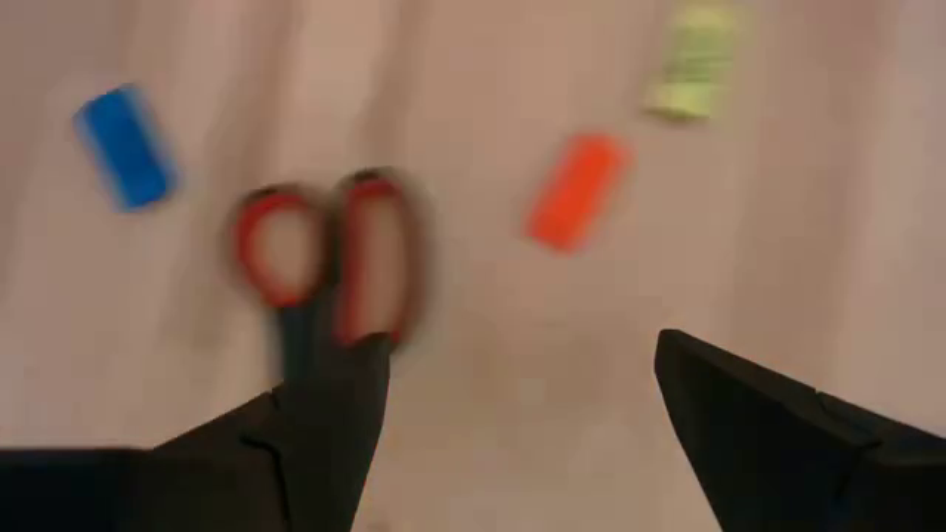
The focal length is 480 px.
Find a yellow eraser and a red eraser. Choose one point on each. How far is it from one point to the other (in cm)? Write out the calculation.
Yellow eraser: at (695, 59), depth: about 19.1 cm
Red eraser: at (577, 189), depth: about 18.7 cm
Difference in the image plane: about 7.3 cm
Depth difference = 19.1 - 18.7 = 0.4 cm
Total distance = sqrt(difference in the image plane^2 + depth difference^2) = sqrt(7.3^2 + 0.4^2) = 7.3 cm
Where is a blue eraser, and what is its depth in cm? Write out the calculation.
Pixel: (127, 144)
Edges: (98, 163), (155, 135)
Apparent size = sqrt((155 - 98)^2 + (163 - 135)^2) = 64 px
Physical size: about 2.4 cm
Distance from the camera = focal length * physical size / apparent size = 480 * 2.4 / 64 = 18.0 cm
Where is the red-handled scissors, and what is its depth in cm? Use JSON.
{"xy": [333, 274], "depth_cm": 18.6}
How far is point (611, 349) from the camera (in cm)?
18.4
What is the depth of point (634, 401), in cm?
18.3
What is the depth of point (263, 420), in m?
0.065
